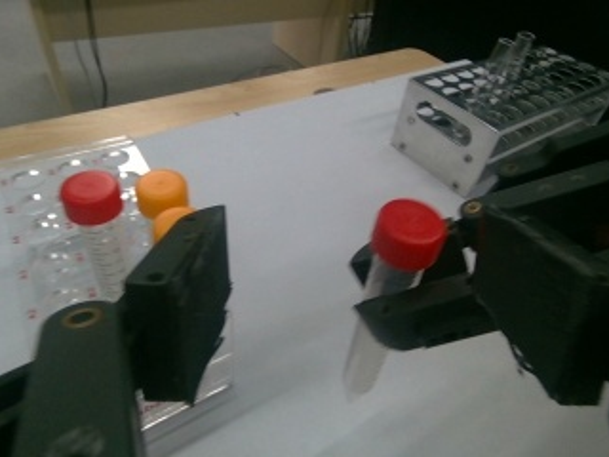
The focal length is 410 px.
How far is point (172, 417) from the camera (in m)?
0.218
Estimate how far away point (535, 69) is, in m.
0.434
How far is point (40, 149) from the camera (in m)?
0.395
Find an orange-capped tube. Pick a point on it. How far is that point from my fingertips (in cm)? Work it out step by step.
Where the fingertips would meet: at (346, 235), depth ≈ 11.2 cm
Orange-capped tube: at (162, 195), depth ≈ 16.3 cm
Ahead = object depth - fingertip depth = 16.3 - 11.2 = 5.1 cm
Right of the fingertips ≈ -6.8 cm
Down from the fingertips ≈ -1.5 cm
Distance = sqrt(ahead^2 + right^2 + down^2) = sqrt(5.1^2 + (-6.8)^2 + (-1.5)^2) = 8.6 cm
